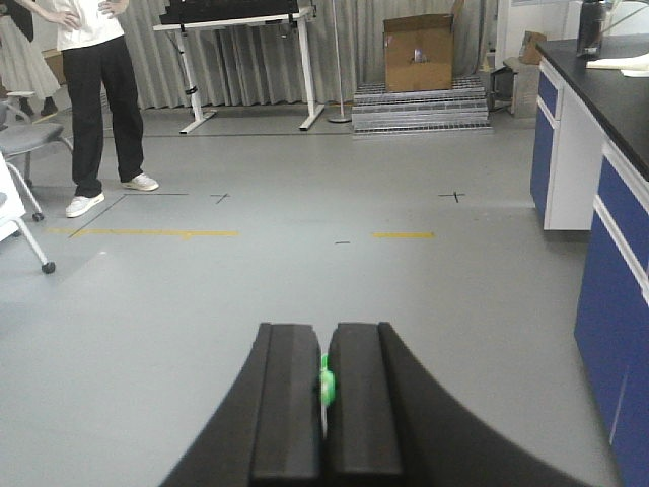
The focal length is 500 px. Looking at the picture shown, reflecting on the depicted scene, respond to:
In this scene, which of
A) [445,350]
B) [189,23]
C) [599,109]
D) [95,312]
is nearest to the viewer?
[599,109]

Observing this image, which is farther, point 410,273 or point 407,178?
point 407,178

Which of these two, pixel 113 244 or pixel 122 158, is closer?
pixel 113 244

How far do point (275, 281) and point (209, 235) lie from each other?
1.932 ft

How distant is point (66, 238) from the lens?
2605 millimetres

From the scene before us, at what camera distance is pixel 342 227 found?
2414 mm

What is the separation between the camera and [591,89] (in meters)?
1.38

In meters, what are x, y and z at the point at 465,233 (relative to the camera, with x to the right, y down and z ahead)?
(0.632, 0.031, 2.241)

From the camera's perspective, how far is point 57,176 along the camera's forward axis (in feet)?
11.54

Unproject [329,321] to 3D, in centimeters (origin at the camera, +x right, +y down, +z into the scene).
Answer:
(1.7, 33.7, 178.6)

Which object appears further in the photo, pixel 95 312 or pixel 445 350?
pixel 95 312

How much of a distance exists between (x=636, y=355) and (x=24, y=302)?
7.113 feet

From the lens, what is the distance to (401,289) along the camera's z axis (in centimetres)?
191.8

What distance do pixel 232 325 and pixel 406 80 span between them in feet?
8.47

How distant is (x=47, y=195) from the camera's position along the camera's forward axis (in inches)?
125.93

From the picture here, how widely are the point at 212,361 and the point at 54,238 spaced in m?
1.46

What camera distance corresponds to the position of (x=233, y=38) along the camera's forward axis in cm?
437.2

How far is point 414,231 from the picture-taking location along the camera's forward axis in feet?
7.56

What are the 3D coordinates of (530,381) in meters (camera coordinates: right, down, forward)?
(0.594, 0.447, 1.453)

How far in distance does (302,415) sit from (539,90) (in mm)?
2306

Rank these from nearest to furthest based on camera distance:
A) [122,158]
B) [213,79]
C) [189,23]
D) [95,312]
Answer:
[95,312], [122,158], [189,23], [213,79]

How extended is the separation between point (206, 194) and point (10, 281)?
1.08 metres

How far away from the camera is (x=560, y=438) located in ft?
4.20
